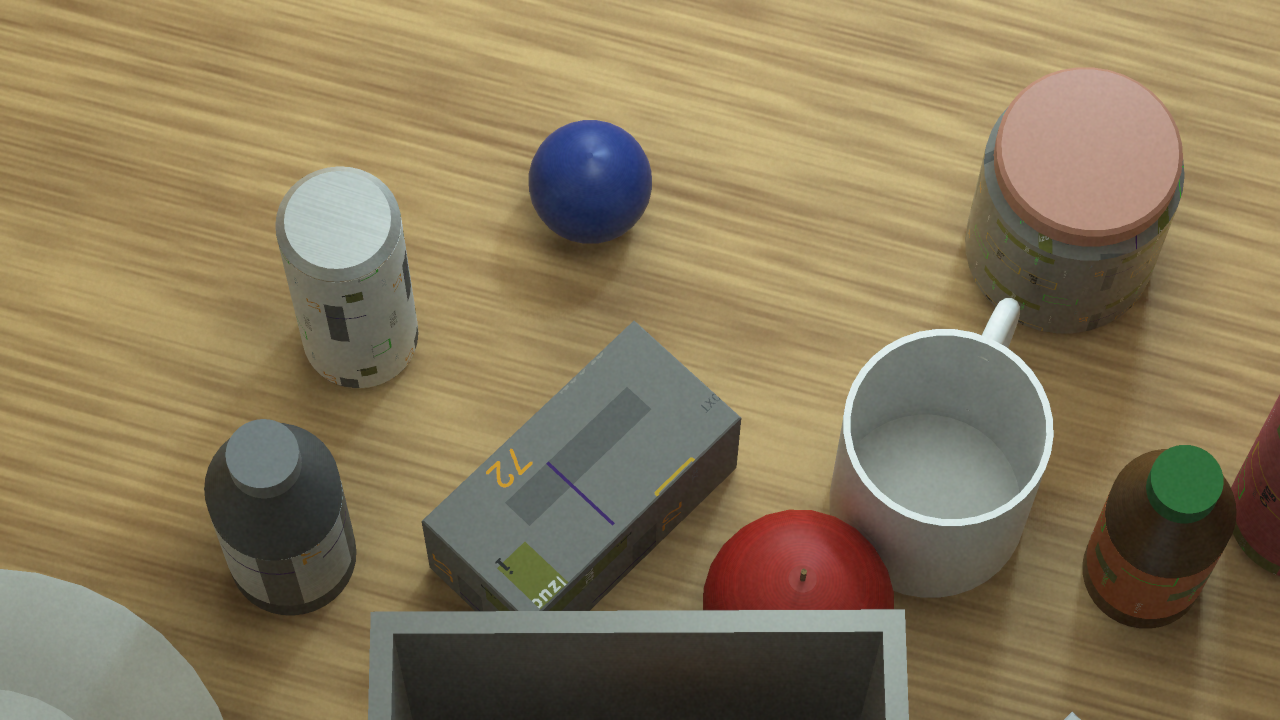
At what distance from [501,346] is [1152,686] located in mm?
331

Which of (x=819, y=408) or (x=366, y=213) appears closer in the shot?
(x=366, y=213)

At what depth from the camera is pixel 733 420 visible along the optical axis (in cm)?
141.9

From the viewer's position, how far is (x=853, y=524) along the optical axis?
1.426 meters

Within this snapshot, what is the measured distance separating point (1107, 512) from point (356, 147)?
39.9 cm

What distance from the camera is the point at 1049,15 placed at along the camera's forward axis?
1.566 metres

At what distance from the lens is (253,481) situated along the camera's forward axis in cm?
133.7

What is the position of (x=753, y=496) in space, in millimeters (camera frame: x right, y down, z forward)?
(51, 61, 1476)

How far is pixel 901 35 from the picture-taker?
156.1 centimetres

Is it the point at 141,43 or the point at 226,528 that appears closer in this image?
the point at 226,528

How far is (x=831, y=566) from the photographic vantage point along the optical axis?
138.6 cm

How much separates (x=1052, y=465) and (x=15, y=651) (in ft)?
1.541

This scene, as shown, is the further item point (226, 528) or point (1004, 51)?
point (1004, 51)

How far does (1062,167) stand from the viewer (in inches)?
55.69

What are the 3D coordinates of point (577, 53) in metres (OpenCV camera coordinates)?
(-0.030, -0.146, 1.557)

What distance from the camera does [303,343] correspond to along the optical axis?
148.0cm

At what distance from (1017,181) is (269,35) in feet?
1.239
